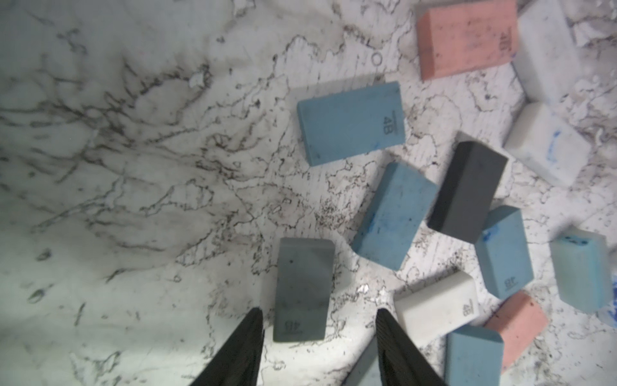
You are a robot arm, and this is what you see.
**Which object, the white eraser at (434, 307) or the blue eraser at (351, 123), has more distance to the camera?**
white eraser

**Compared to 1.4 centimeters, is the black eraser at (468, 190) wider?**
yes

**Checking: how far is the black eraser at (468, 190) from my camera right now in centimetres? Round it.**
10

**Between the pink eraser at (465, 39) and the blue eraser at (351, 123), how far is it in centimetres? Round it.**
6

